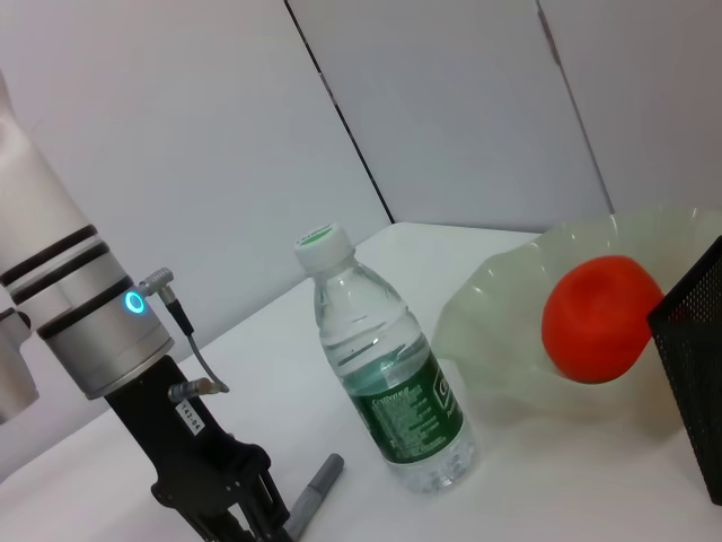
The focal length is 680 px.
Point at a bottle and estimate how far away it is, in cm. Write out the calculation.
Pixel: (381, 360)
Opposite edges: (310, 232), (453, 481)
Span in pixels = √((453 − 310)² + (481 − 232)²) = 287 px
Physical span ≈ 18.0 cm
Depth = focal length × physical span ÷ span in pixels = 680 × 18.0 ÷ 287 = 42.6 cm
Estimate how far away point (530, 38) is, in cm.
59.0
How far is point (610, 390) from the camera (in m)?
0.374
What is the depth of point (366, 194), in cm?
96.1
